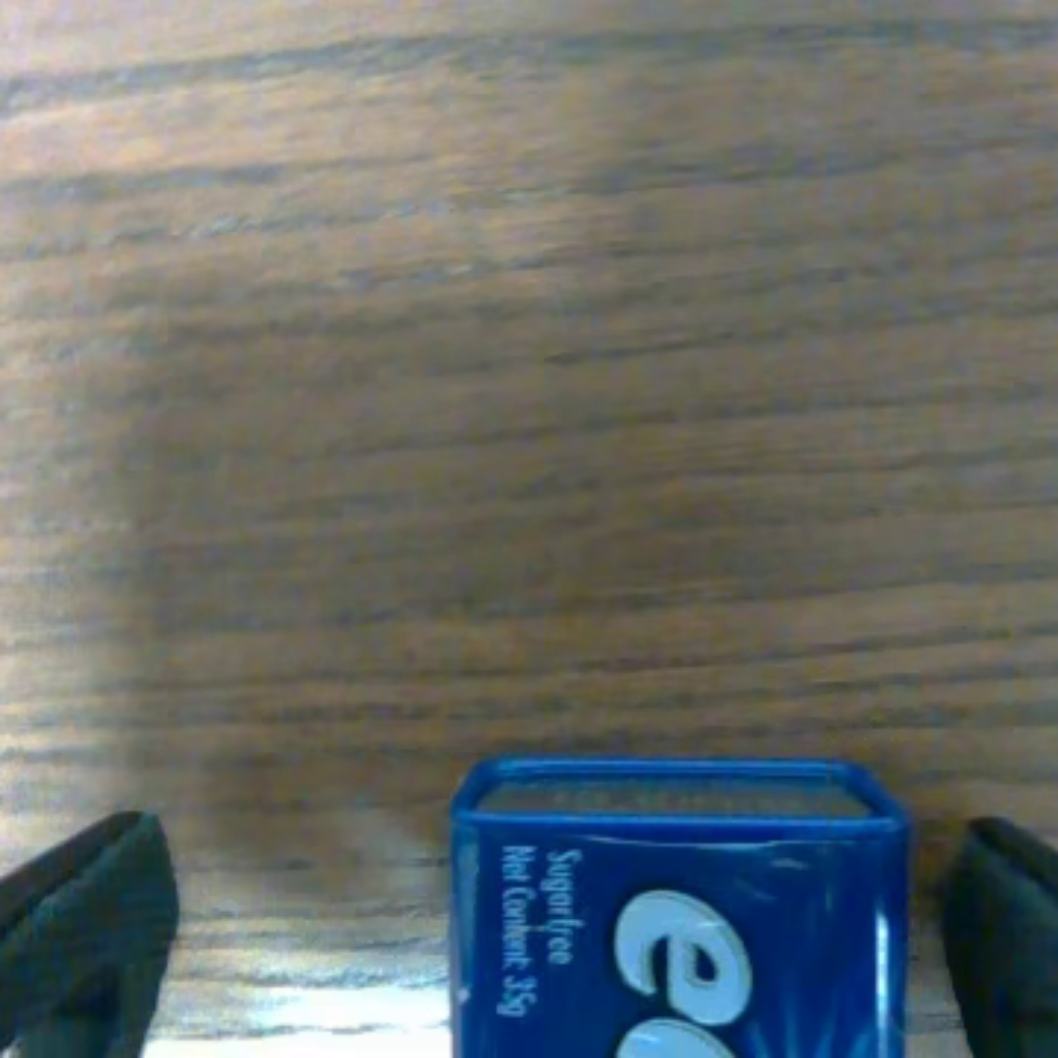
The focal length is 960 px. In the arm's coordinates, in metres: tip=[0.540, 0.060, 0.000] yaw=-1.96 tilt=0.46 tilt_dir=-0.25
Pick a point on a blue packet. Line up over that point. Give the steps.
Blue packet: pixel (683, 886)
Spot straight below the gripper: (543, 867)
Offset right in the image: about 0.013 m
Offset up in the image: about 0.005 m
Image right, in the arm's axes = (cos(yaw), sin(yaw)) = (cos(-1.96), sin(-1.96)) = (-0.379, -0.925)
Image up, in the arm's axes = (-sin(yaw), cos(yaw)) = (0.925, -0.379)
Move = offset right * image right + offset up * image up = 0.013 * (-0.379, -0.925) + 0.005 * (0.925, -0.379) = (0.000, -0.014) m
Goal = tip + move = (0.540, 0.060) + (0.000, -0.014) = (0.540, 0.046) m
Length of the move = sqrt(0.000^2 + (-0.014)^2) = 0.014 m
Lined up to begin with (within 0.02 m)? 0.014 < 0.02, so yes
